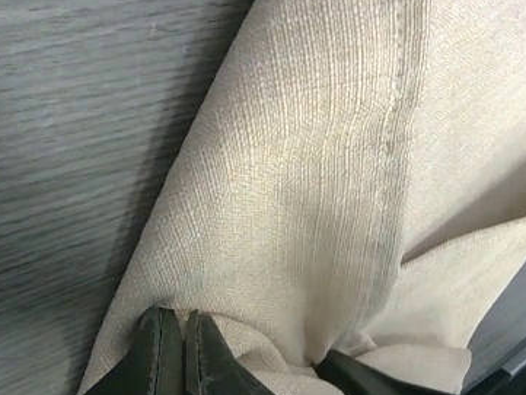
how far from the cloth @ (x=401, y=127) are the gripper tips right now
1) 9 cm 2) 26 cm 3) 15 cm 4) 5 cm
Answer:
1
